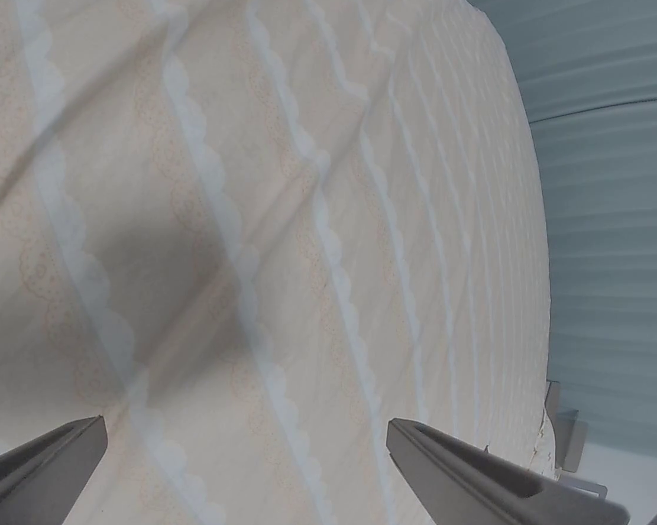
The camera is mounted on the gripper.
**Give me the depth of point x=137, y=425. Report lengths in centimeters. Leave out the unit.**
11.7

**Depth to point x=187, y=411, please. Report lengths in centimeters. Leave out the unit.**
13.7

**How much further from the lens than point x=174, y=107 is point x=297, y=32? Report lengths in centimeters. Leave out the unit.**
6.2

